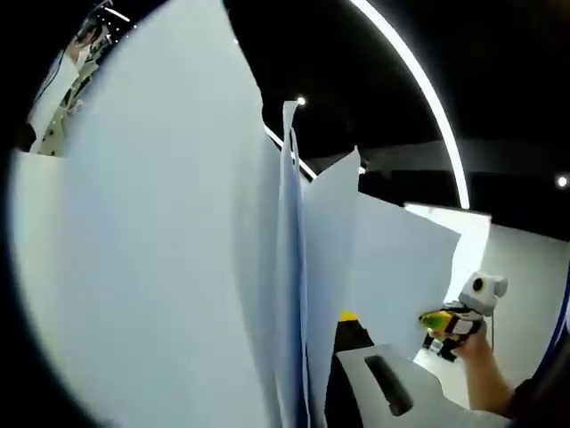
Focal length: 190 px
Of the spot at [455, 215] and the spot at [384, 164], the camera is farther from the spot at [384, 164].
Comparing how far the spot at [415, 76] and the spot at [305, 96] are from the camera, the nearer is the spot at [415, 76].
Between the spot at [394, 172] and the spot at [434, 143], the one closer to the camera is the spot at [434, 143].
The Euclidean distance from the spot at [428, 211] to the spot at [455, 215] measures 0.52 m.
